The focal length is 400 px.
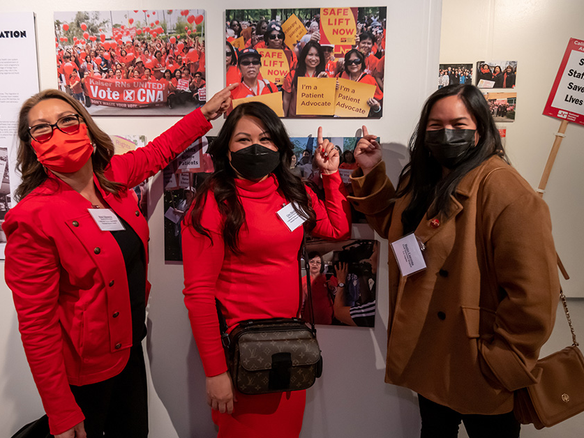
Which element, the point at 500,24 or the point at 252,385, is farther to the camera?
the point at 500,24

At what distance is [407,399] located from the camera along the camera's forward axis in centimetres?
211

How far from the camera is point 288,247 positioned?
165 centimetres

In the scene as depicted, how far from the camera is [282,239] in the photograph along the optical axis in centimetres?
163

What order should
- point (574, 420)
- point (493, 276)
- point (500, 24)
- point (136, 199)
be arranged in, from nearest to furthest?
point (493, 276) < point (136, 199) < point (574, 420) < point (500, 24)

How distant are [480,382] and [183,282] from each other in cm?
139

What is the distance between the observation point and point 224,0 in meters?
1.87

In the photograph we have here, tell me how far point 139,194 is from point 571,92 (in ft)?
14.4

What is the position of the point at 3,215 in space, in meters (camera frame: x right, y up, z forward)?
(-1.53, 0.02, 2.03)

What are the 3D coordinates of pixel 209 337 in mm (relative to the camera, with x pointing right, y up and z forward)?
(-324, -463, 1552)

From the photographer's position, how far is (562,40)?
4178 mm

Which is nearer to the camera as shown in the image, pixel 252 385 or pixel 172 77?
pixel 252 385

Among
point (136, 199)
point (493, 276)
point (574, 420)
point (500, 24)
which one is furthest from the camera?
point (500, 24)

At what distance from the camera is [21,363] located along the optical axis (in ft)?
6.98

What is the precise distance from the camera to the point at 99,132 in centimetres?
162

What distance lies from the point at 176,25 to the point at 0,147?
1.12 m

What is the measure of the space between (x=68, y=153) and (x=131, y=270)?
1.69ft

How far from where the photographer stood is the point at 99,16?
1.89m

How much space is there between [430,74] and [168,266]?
5.20ft

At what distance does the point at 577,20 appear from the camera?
4.14 m

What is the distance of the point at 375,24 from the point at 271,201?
37.5 inches

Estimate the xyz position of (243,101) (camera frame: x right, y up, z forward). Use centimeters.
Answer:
(-24, 56, 191)

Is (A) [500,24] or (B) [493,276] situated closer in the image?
(B) [493,276]
